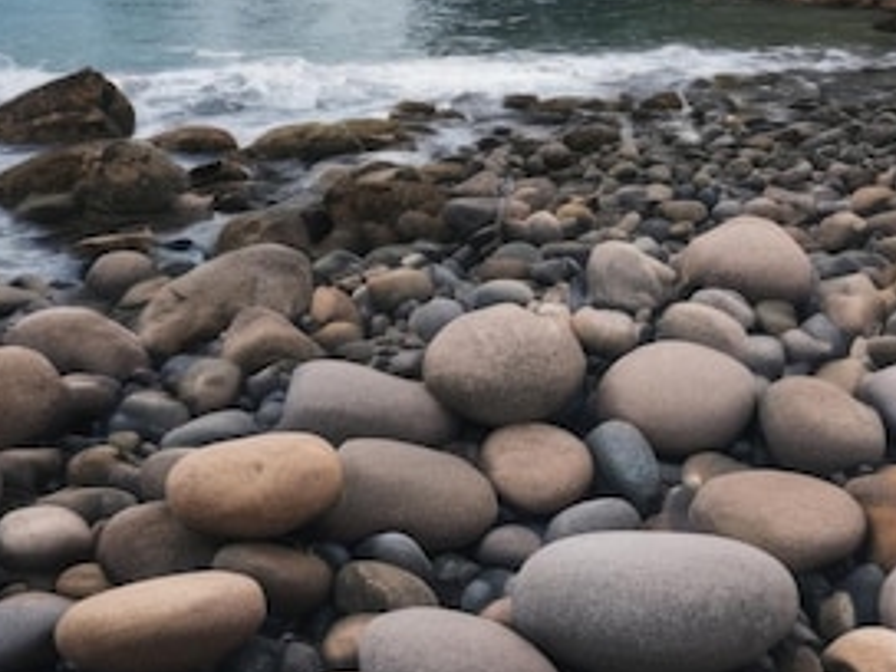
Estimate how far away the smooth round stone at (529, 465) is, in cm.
279.1
